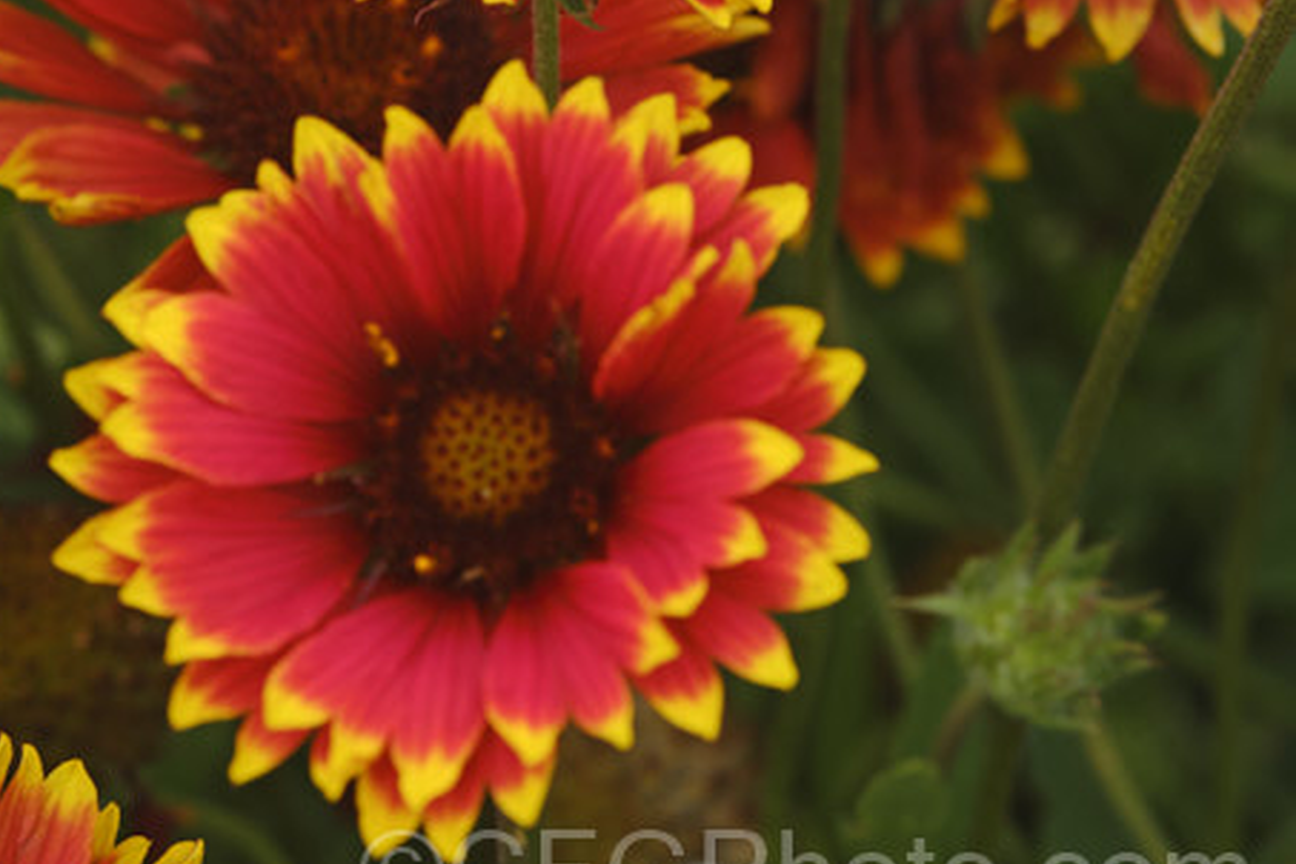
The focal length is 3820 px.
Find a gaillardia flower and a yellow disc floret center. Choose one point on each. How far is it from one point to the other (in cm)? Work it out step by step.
Gaillardia flower: at (467, 453), depth ≈ 33.5 cm
Yellow disc floret center: at (487, 453), depth ≈ 33.4 cm
Gap in the image plane ≈ 0.2 cm
Depth gap = 33.5 − 33.4 = 0.1 cm
Distance = √(gap in the image plane² + depth gap²) = √(0.2² + 0.1²) = 0.2 cm
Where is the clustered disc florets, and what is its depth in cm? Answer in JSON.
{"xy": [330, 61], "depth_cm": 37.9}
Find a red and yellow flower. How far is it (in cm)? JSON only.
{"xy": [213, 10], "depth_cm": 39.9}
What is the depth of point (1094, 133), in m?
0.527
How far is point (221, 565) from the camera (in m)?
0.314
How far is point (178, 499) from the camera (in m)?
0.315
